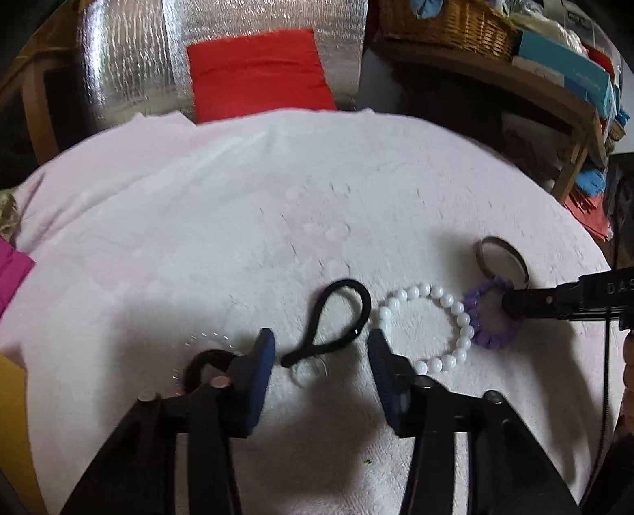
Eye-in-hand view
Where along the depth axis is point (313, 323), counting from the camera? approx. 14.3 centimetres
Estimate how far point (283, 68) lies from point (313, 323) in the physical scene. approx. 71.7 centimetres
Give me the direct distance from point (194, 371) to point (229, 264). approx. 8.4 centimetres
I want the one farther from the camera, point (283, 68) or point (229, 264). point (283, 68)
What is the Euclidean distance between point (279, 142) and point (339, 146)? approx. 9.2 centimetres
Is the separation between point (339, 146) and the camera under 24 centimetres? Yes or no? no
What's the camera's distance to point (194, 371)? approx. 11.6 centimetres
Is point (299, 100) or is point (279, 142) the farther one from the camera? point (299, 100)
